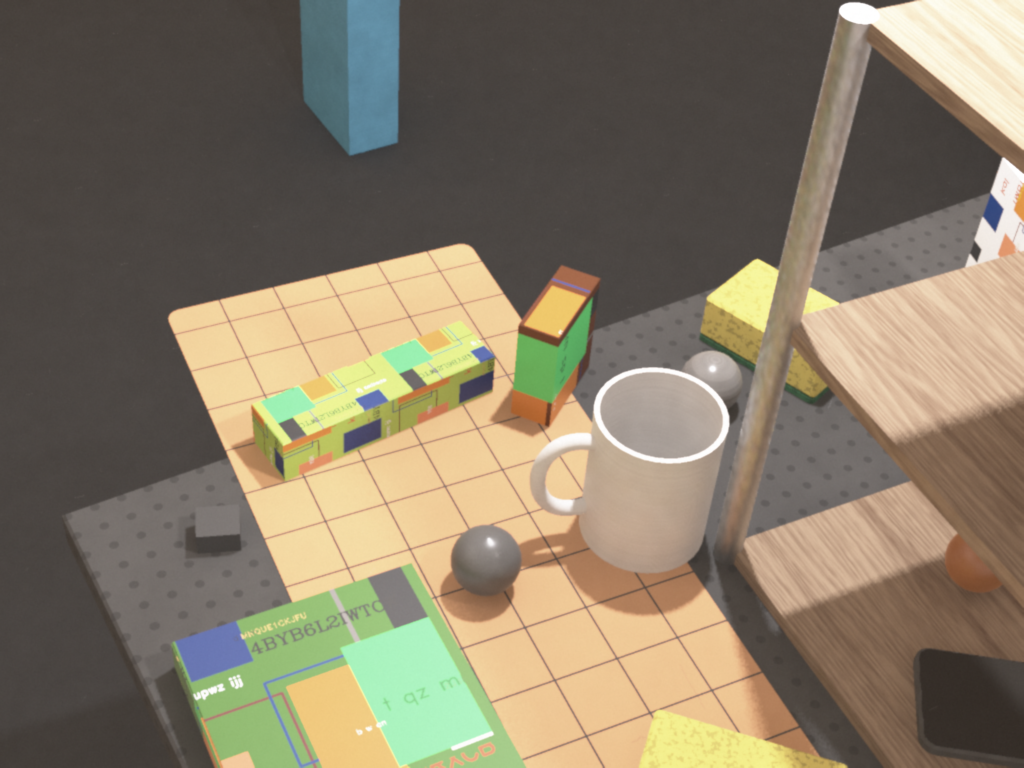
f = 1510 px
> Estimate depth: the point at x=506, y=409. Reply in plain English.
About 40.5 inches from the camera.
> Estimate depth: the block @ x=218, y=529. Reply in plain English.
About 36.1 inches from the camera.
> Estimate depth: the box @ x=372, y=399. Reply in plain English.
About 38.5 inches from the camera.
> Estimate depth: the point at x=424, y=503. Reply in plain English.
About 37.9 inches from the camera.
> Estimate depth: the mug @ x=636, y=489. Reply in plain English.
About 34.8 inches from the camera.
> Estimate depth: the point at x=1008, y=47. Reply in plain English.
About 26.5 inches from the camera.
> How far would I have to move to get from the point at x=506, y=409 to the block @ x=218, y=529 in a straight line? Reply in plain English.
approx 8.6 inches
